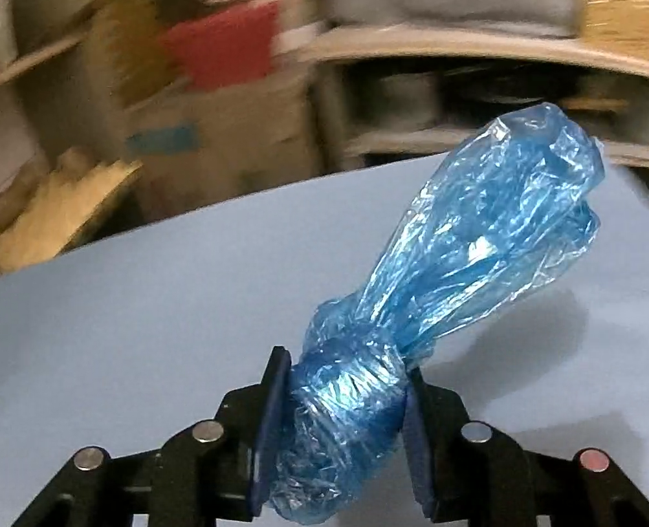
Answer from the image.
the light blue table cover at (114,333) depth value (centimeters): 26.8
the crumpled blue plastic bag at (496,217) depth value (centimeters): 10.9
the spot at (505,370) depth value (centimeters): 20.1
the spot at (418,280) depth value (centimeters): 11.7
